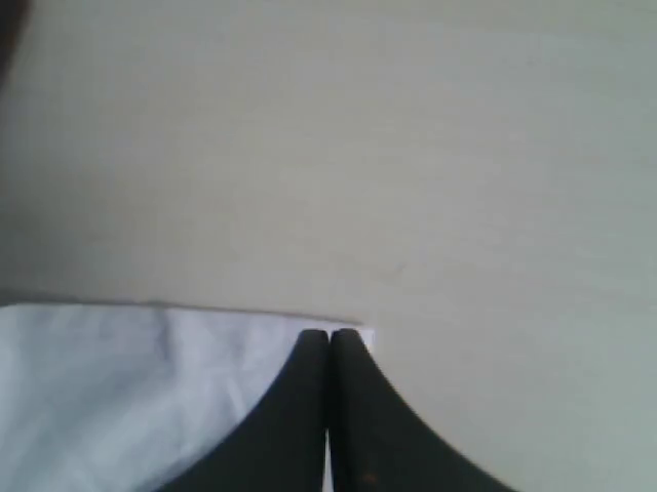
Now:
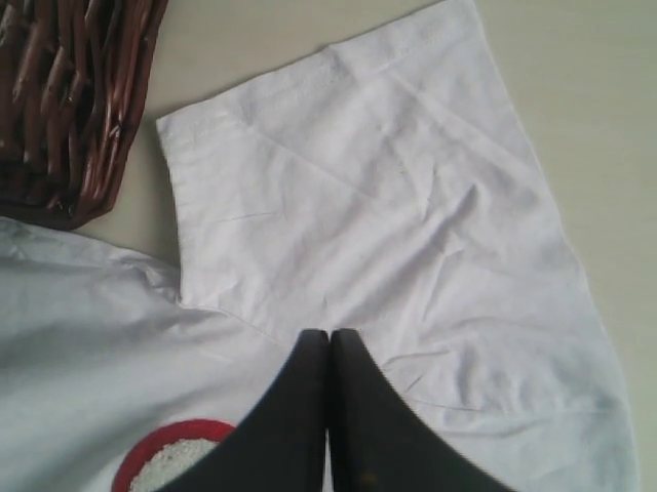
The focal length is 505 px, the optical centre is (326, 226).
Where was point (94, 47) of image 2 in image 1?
out of view
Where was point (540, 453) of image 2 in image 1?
out of view
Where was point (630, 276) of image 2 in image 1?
out of view
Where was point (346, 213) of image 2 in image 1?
hidden
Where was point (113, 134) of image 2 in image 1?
out of view
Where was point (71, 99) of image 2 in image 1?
out of view
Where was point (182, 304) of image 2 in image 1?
out of view
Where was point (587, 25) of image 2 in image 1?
[566, 178]
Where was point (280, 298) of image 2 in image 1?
out of view
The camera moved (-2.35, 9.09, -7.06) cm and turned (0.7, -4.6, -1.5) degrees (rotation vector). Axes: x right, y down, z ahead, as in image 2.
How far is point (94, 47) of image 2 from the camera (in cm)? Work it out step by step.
In image 1: out of view, so can't triangulate
Estimated depth ~ 23.4 cm
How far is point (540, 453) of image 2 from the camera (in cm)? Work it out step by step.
In image 1: out of view, so can't triangulate
Estimated depth ~ 23.2 cm
